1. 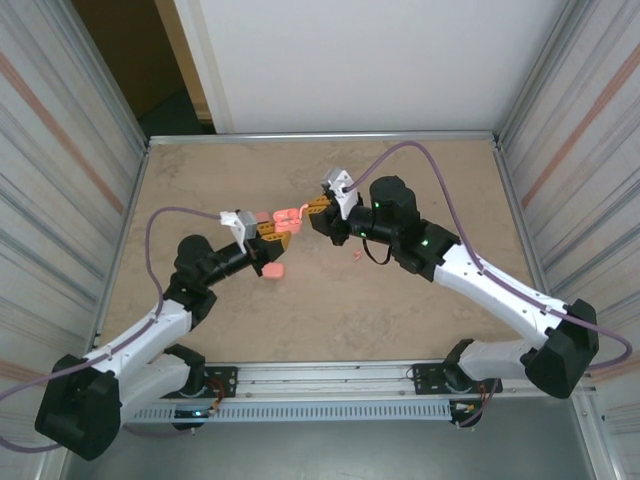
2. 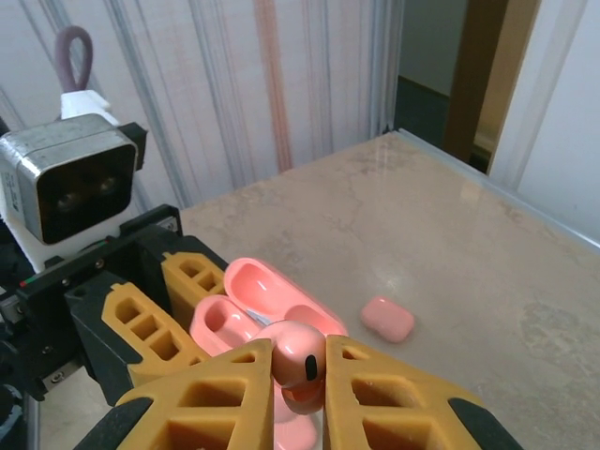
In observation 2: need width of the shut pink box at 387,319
Looks like 0.059 m.
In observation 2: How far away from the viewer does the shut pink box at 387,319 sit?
It's roughly 0.437 m from the lens.
